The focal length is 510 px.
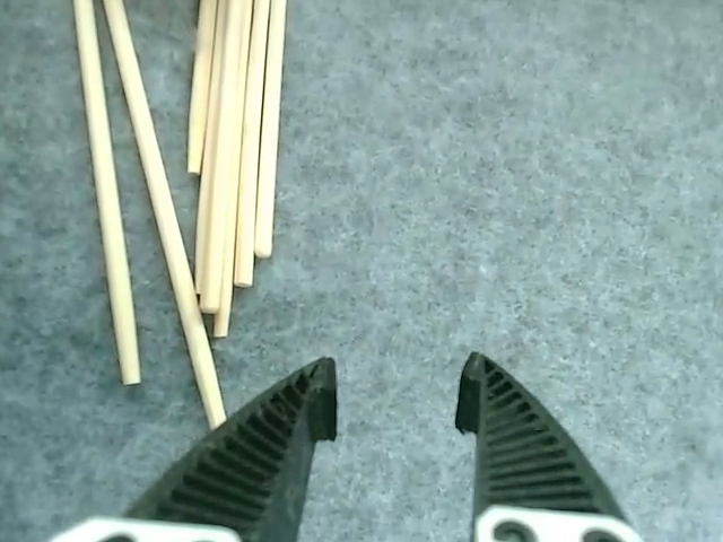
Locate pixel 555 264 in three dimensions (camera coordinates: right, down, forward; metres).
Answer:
(0.066, -0.002, 0.186)

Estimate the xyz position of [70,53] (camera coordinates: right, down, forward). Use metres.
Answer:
(-0.096, -0.069, 0.160)

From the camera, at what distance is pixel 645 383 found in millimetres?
184

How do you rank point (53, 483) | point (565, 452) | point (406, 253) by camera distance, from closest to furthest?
point (565, 452) → point (53, 483) → point (406, 253)

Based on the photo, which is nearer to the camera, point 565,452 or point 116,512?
point 565,452

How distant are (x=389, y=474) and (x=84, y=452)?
0.085 m

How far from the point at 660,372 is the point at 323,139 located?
14.7 cm

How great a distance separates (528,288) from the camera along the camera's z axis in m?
0.181

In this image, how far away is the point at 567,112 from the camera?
8.02 inches

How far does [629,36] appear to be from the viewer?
0.727 feet

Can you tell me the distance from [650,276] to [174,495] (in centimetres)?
18.1

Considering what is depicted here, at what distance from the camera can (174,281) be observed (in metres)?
0.150

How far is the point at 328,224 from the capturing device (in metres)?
0.168

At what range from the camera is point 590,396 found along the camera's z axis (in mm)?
177

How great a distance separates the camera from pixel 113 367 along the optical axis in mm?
144

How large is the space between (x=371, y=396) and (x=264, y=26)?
0.422 feet

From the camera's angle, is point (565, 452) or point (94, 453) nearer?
point (565, 452)

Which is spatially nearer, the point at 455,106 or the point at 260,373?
the point at 260,373

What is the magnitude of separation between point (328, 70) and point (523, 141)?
7.8cm

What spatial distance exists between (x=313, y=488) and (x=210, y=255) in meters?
0.074

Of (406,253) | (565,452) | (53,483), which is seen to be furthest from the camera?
(406,253)

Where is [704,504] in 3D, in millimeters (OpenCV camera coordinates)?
(115, 82, 178)

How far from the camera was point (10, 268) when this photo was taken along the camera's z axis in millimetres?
144
